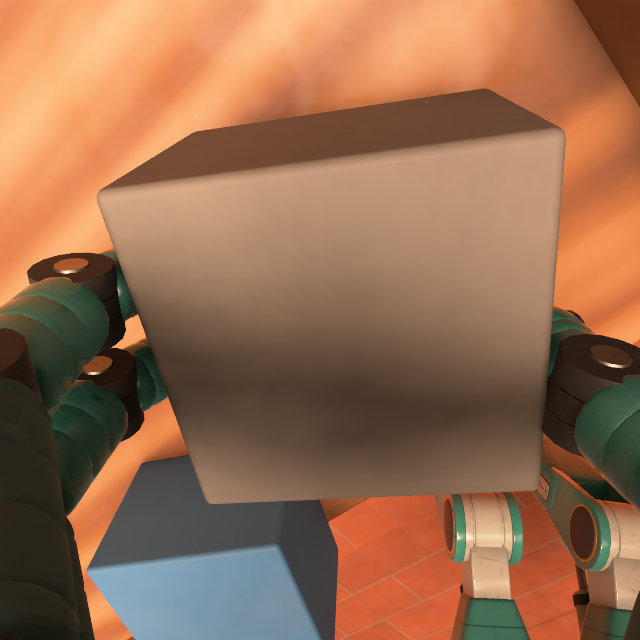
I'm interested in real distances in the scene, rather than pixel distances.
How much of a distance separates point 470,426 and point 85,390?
3.14 inches

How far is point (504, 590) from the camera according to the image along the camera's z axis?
72.7 centimetres

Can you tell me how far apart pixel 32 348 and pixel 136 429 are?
4.3 centimetres

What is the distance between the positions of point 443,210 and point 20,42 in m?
0.160

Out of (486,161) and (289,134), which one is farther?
(289,134)

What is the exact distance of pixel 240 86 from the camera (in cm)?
17.0

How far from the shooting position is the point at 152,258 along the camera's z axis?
9.6 cm

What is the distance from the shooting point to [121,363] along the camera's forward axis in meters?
0.114

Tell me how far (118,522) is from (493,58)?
225 mm

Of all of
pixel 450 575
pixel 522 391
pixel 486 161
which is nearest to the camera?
pixel 486 161

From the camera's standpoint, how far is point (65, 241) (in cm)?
20.0

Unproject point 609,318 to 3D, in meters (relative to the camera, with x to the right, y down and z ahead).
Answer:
(0.112, -0.001, 0.200)

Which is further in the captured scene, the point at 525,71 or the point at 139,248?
the point at 525,71

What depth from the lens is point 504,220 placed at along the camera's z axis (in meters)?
0.087

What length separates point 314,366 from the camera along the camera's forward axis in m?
0.105

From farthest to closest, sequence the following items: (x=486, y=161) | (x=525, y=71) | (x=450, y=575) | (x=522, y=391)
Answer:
(x=450, y=575), (x=525, y=71), (x=522, y=391), (x=486, y=161)

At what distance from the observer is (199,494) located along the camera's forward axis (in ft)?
0.725

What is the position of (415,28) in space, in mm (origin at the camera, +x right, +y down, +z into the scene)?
(29, -89, 158)

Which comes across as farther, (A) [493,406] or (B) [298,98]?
(B) [298,98]

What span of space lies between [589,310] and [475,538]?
0.647 meters

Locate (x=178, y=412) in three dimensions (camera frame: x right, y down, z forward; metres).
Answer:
(-0.031, 0.020, 0.114)

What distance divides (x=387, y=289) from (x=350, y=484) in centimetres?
5.1

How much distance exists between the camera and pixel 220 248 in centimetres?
9.4
